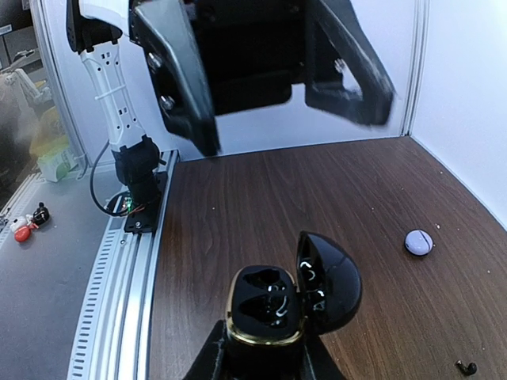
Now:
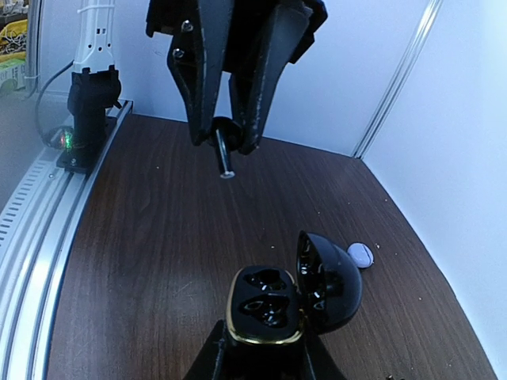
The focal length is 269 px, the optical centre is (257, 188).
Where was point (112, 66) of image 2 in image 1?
[144, 136]
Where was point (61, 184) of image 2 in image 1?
[132, 247]
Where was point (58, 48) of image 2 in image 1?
[94, 126]
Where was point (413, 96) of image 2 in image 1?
[437, 57]
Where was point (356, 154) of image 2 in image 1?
[403, 132]
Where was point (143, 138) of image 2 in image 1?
[195, 183]
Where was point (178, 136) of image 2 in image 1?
[226, 172]
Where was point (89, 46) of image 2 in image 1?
[118, 127]
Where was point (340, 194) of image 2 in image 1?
[392, 181]
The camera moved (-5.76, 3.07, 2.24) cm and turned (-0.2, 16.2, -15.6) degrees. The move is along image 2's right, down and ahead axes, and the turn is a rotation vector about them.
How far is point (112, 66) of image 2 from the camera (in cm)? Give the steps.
Same point in image 1: (144, 136)
Lens distortion: too large to triangulate
Depth by eye: about 36.4 cm
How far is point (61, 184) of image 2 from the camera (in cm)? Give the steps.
Same point in image 1: (132, 247)
Lens distortion: too large to triangulate
Depth by eye: about 34.4 cm
